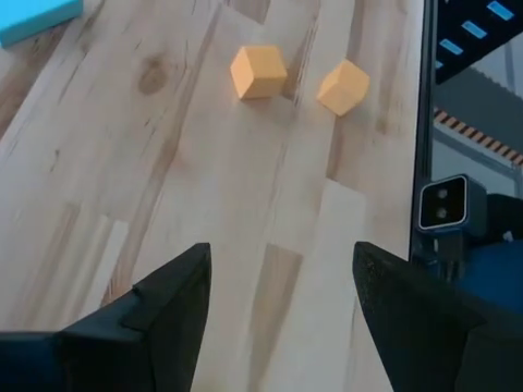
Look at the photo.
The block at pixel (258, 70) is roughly 4.3cm across.
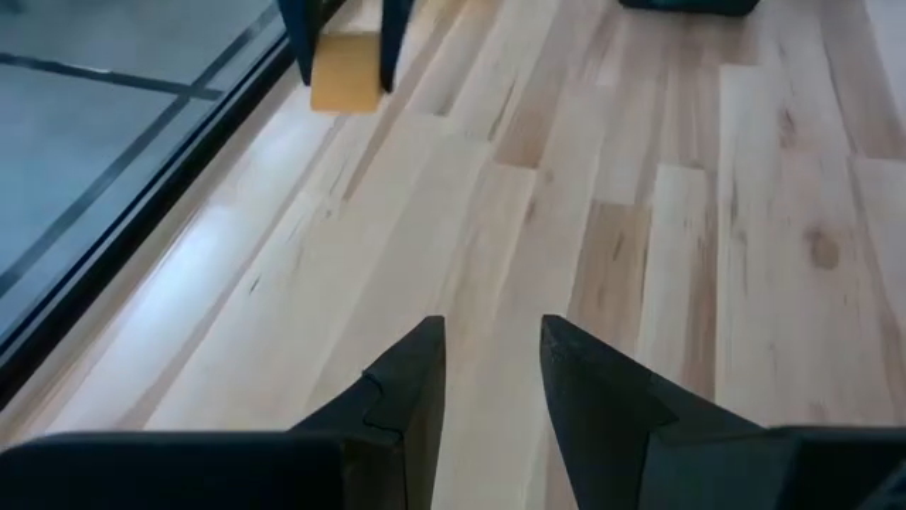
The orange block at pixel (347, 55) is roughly 3.1cm across.
